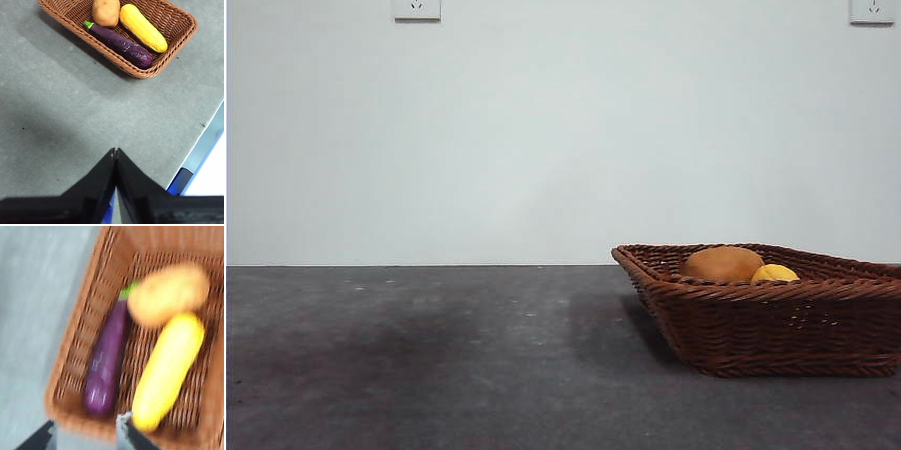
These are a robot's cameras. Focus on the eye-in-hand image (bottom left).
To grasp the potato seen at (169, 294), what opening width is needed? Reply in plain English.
I'd say 56 mm.
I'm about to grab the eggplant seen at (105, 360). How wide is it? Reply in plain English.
I'd estimate 35 mm.
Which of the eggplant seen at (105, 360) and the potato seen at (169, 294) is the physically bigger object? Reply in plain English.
The eggplant.
